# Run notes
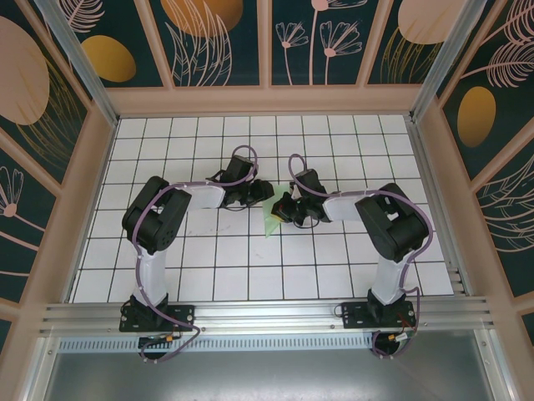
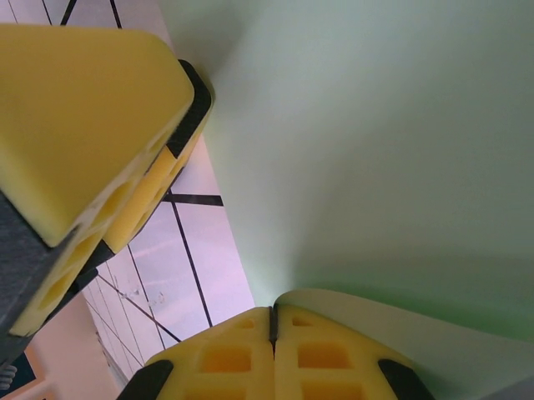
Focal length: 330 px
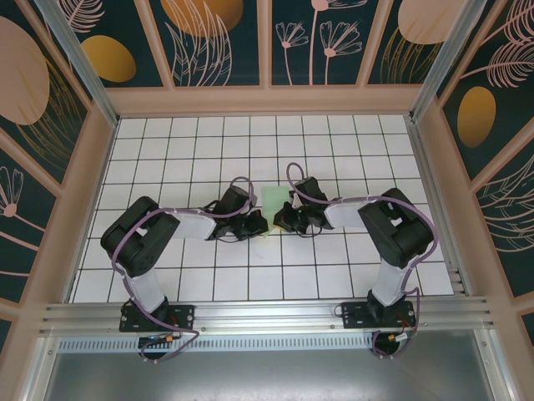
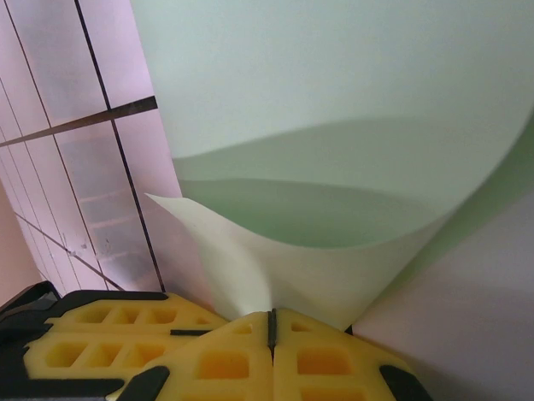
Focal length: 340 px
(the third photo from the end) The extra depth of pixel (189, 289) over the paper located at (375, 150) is 0.103 meters.
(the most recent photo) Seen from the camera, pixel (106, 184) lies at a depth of 0.162 meters.
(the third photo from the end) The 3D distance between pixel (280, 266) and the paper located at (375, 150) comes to 0.051 meters.
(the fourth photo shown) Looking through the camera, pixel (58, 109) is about 0.179 meters away.
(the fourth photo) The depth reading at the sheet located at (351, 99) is 0.058 meters.
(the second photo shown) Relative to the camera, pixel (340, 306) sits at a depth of 0.082 meters.
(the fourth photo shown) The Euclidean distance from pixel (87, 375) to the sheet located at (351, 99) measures 0.095 meters.
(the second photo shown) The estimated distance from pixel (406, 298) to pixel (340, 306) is 0.017 meters.
